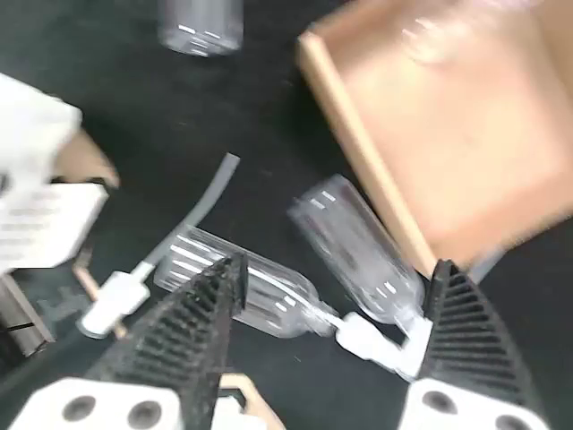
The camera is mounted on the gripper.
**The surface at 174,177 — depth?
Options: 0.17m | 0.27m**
0.27m

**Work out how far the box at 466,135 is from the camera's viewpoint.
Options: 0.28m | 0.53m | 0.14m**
0.28m

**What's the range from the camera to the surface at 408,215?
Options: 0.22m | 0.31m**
0.22m

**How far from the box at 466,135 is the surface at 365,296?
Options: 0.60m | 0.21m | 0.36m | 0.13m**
0.13m

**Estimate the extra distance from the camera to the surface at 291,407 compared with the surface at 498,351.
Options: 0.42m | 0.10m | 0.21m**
0.21m

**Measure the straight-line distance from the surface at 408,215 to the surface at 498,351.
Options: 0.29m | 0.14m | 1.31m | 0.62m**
0.14m

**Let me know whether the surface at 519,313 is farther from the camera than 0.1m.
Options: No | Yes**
Yes

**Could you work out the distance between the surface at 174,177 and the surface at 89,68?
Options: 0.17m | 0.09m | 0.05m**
0.09m

